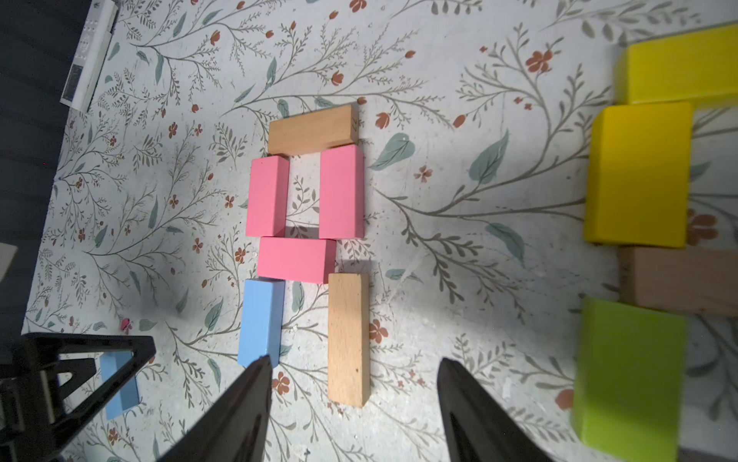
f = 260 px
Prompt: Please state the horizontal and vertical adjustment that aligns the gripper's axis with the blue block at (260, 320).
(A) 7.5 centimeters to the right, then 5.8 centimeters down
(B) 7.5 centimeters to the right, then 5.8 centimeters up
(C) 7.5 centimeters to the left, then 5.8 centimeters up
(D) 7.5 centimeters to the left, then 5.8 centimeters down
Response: D

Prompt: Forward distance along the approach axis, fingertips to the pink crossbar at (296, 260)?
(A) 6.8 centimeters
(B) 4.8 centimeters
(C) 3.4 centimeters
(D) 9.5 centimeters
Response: D

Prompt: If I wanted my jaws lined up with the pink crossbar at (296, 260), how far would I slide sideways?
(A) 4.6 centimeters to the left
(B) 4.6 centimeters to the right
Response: A

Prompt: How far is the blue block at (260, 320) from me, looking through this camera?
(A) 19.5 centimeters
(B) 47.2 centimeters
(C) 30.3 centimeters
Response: A

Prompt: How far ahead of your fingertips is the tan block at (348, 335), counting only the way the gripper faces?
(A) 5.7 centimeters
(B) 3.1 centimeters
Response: A

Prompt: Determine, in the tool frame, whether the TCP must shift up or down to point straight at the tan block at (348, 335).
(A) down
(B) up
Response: A

